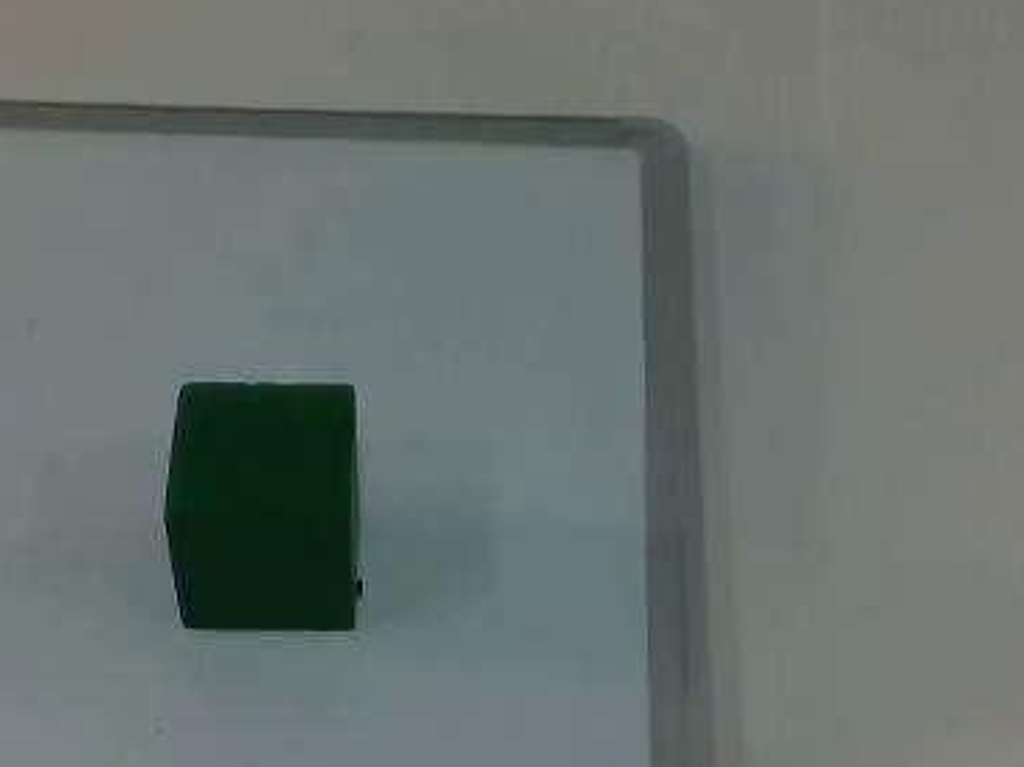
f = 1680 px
- distance from camera to the green cube: 43.9 cm.
- estimated width of the green cube: 4.9 cm.
